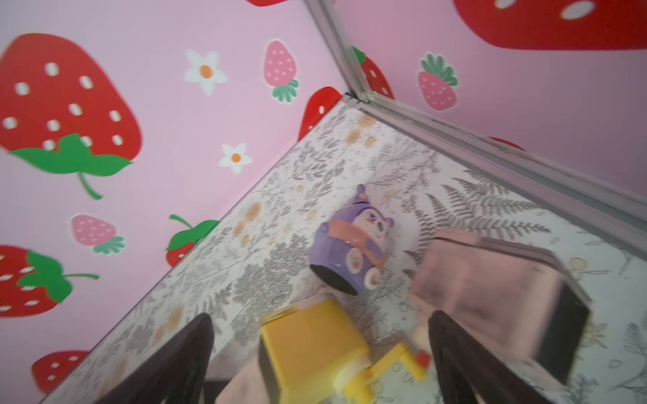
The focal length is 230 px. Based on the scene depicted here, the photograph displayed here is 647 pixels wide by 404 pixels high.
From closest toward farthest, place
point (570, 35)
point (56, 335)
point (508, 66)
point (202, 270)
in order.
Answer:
point (570, 35)
point (508, 66)
point (202, 270)
point (56, 335)

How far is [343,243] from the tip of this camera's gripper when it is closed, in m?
0.11

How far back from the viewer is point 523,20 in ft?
0.56

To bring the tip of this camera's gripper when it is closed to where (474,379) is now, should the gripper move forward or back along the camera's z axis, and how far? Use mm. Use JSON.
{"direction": "back", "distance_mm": 26}

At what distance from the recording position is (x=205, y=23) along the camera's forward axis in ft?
1.14

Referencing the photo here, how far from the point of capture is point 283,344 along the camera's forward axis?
0.18 metres

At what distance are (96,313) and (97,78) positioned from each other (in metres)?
0.48

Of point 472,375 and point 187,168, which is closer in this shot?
point 472,375

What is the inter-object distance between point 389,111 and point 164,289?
562mm

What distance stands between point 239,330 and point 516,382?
0.32 m

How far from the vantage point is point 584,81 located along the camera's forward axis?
170 mm

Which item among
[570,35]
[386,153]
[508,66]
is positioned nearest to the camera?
[570,35]

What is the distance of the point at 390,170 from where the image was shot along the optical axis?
12.10 inches

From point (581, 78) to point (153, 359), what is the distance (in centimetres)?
29.8

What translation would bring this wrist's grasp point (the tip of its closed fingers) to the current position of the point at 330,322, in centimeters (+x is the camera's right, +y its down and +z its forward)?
(0.9, 5.2, 10.6)

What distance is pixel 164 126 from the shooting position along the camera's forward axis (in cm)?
39.0

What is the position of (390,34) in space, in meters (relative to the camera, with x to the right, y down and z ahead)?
(0.098, -0.211, 0.311)

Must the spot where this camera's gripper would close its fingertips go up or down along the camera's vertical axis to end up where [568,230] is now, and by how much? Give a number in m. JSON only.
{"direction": "up", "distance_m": 0.027}

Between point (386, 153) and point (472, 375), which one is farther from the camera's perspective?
point (386, 153)

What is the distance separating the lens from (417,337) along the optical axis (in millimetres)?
188

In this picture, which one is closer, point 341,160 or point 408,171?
point 408,171

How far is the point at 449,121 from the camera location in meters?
0.34

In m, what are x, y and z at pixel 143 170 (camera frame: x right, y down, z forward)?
(-0.319, -0.047, 0.410)

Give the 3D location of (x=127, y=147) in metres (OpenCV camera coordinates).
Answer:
(-0.326, -0.080, 0.384)

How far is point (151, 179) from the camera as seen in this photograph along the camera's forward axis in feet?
1.38

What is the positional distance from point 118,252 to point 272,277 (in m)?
0.37

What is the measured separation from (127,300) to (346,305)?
563mm
